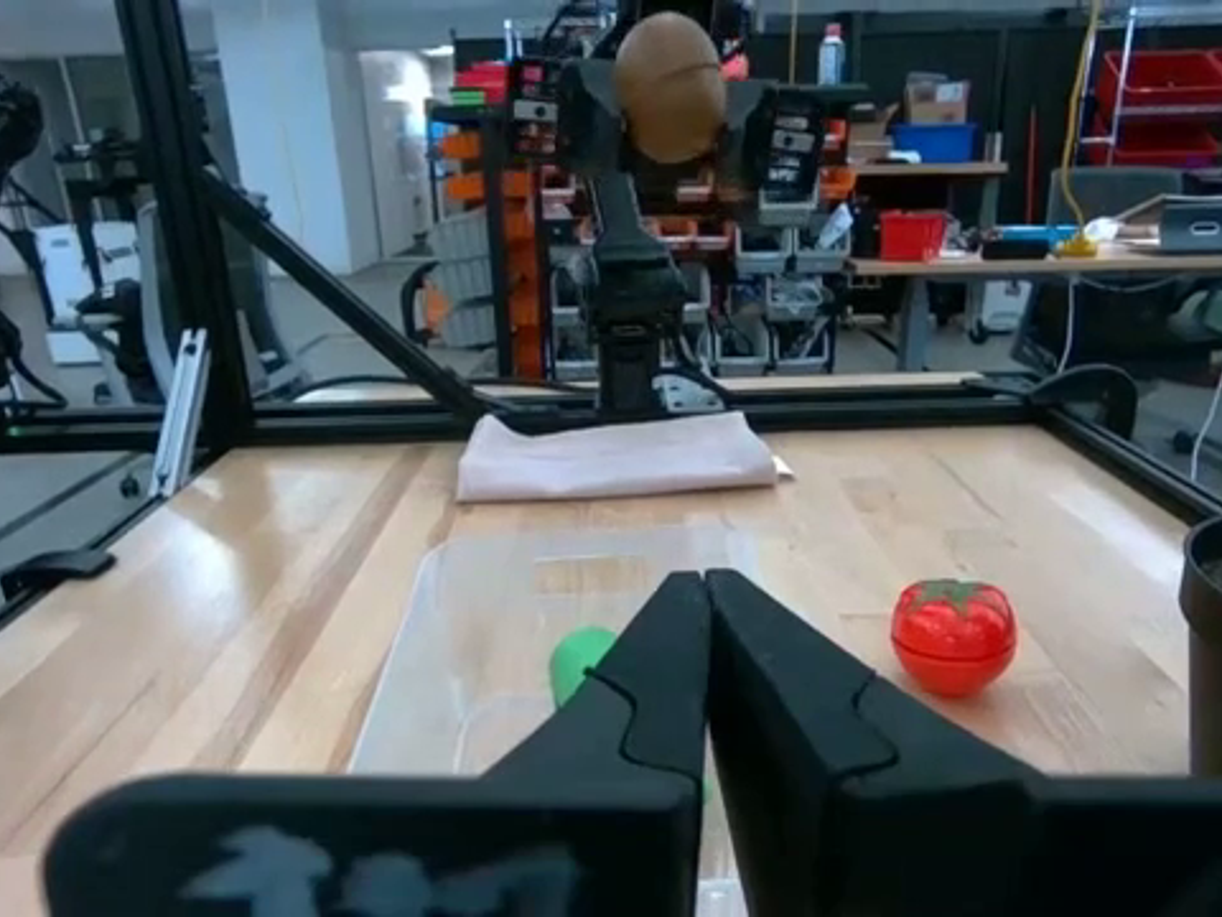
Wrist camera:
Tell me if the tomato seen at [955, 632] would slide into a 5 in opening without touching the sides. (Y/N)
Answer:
Y.
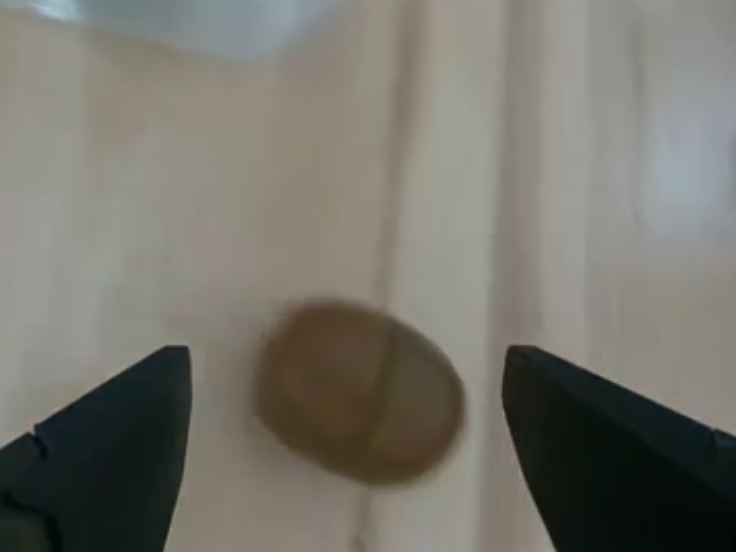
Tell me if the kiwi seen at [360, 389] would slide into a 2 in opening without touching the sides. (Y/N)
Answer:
N.
